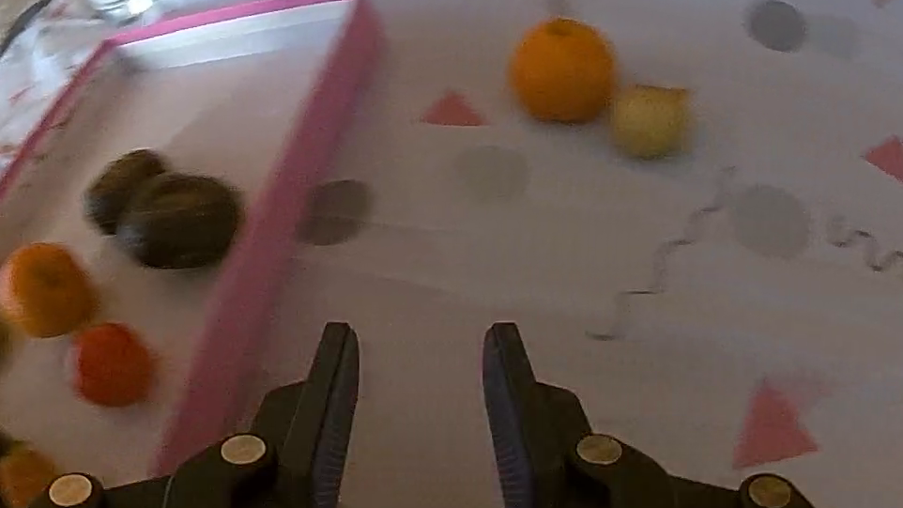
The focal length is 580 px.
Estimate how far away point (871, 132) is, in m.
0.174
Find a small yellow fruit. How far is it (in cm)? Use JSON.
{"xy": [648, 116], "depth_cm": 18.6}
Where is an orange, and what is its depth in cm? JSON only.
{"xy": [564, 61], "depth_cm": 19.8}
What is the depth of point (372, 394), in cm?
16.2
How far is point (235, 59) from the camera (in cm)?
29.8
